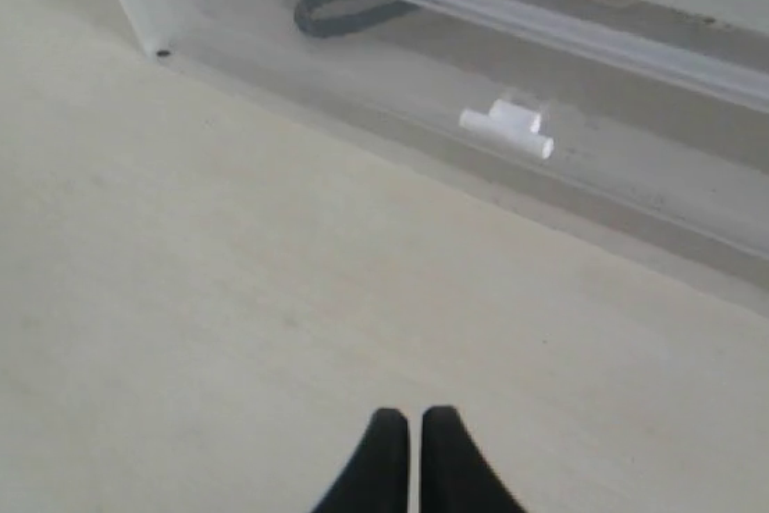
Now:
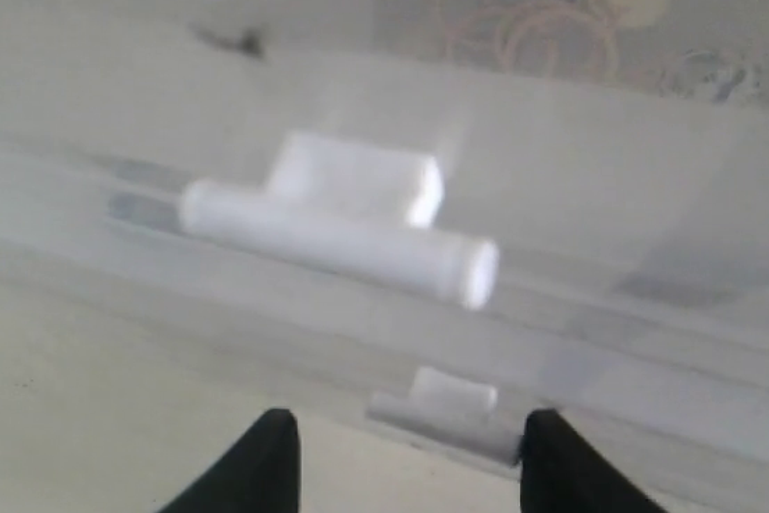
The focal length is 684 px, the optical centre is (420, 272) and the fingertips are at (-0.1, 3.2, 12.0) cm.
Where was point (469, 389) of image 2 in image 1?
[523, 114]
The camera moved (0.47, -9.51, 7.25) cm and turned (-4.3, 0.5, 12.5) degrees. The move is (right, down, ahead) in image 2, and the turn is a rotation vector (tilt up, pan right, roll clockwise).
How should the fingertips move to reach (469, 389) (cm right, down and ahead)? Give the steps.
Same point in image 1: (523, 114)
Lens distortion: small
Corrected for the turn = (523, 114) rotated by (4.3, -0.5, -12.5) degrees = (476, 41)
Parallax in y = 41 − 389 = -348 px
Pixels from centre = 41 − 272 = -231 px
Depth = (focal length × move down − pixels from centre × move ahead) / parallax = (684 × (-9.51) − (-231) × 7.25) / (-348) = (-6504.84 − (-1674.75)) / (-348) = -4830.09 / (-348) = 13.9 cm
Right of the camera = (x − centre x) × depth / focal length = (469 − 420) × 13.9 / 684 = 1.0 cm
Down from the camera = (y − centre y) × depth / focal length = (389 − 272) × 13.9 / 684 = 2.4 cm
From the fingertips = (right, down, depth) − fingertips = (1.0, 2.4, 13.9) − (-0.1, 3.2, 12.0) = (1.1, -0.8, 1.9) cm
Is that point where the fingertips would close? no
